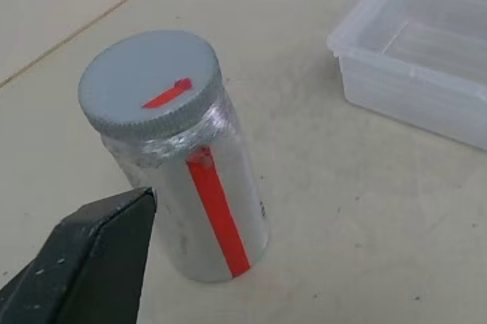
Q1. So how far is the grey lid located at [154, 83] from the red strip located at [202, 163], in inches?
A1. Around 1.3 in, point to point.

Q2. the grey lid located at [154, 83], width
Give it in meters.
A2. About 0.049 m.

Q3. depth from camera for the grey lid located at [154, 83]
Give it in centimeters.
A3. Maybe 17.9 cm.

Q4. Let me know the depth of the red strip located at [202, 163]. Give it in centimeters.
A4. It's about 18.8 cm away.

